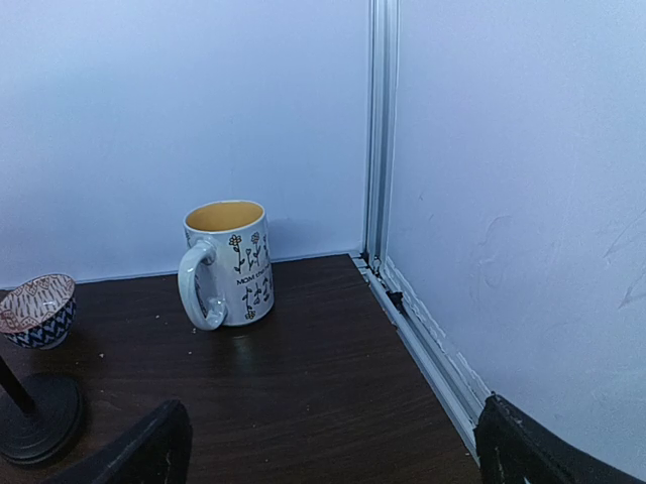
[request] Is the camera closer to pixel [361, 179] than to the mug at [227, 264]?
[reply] no
